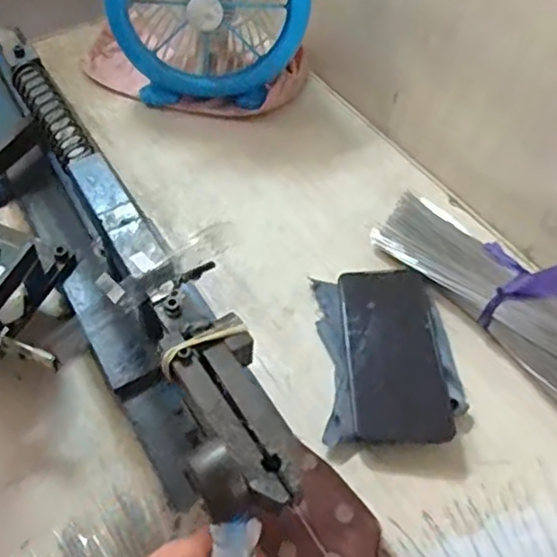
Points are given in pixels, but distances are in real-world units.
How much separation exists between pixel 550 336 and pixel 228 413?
12.12 inches

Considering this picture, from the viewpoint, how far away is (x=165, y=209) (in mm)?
659

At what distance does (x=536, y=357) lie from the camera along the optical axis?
54.5cm

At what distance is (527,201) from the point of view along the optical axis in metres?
0.623

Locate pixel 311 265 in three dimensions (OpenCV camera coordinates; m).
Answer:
(0.032, -0.014, 0.623)

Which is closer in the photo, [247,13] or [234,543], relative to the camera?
[234,543]

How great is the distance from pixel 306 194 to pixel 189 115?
0.194 m

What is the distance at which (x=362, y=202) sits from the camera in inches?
26.64

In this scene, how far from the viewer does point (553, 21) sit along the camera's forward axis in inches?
19.97

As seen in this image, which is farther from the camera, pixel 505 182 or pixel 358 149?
pixel 358 149

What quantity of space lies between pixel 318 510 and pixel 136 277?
19.0 centimetres

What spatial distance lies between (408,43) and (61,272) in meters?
0.442

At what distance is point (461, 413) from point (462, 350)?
2.66 inches

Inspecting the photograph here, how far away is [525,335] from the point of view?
55.1cm

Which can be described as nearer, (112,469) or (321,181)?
(112,469)

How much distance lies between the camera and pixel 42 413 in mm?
525

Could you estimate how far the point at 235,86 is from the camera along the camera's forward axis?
0.741 meters

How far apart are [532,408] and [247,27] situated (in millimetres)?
539

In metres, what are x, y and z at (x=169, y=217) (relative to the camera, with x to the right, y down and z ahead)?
(-0.117, -0.066, 0.653)

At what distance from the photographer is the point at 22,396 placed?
53.2 cm

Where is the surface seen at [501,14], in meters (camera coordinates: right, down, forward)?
(0.198, -0.235, 0.549)

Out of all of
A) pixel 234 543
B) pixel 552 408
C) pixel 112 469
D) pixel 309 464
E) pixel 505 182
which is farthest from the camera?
pixel 505 182

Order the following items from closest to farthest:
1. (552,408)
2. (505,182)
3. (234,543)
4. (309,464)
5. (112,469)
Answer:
(234,543) → (309,464) → (112,469) → (552,408) → (505,182)
